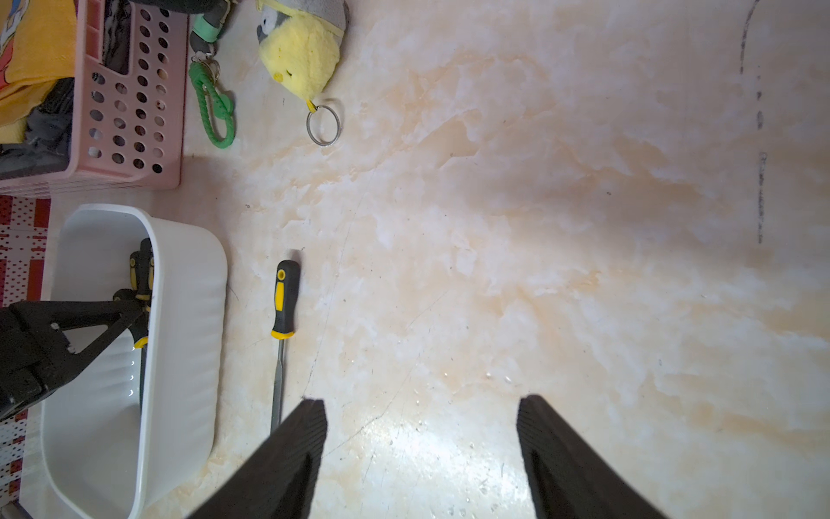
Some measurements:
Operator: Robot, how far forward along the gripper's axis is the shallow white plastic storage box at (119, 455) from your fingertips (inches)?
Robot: approximately 4.4 inches
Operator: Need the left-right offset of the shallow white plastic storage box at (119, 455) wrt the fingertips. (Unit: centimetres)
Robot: left by 30.1 centimetres
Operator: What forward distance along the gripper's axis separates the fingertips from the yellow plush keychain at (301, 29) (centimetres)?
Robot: approximately 18.1 centimetres
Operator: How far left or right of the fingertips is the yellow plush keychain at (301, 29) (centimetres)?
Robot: left by 8.2 centimetres
